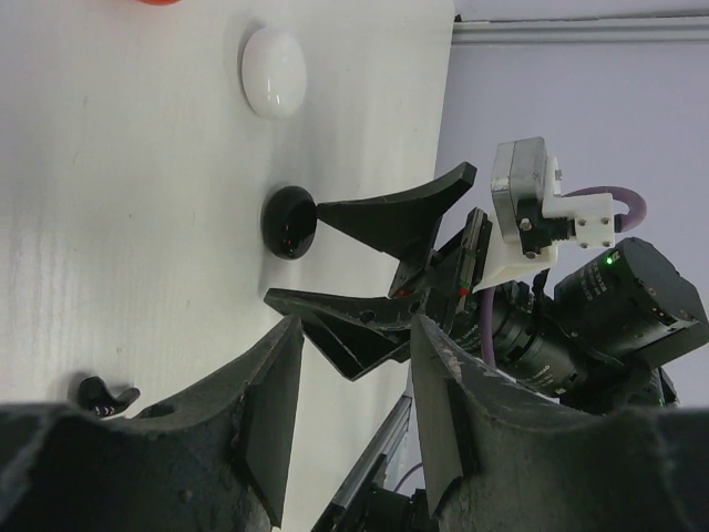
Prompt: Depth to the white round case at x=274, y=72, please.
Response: 23.1 cm

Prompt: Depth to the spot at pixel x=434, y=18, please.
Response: 62.7 cm

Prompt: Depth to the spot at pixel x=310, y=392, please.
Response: 39.4 cm

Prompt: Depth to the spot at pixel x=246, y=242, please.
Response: 26.1 cm

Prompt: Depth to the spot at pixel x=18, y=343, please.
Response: 14.3 cm

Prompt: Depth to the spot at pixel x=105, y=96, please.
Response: 16.0 cm

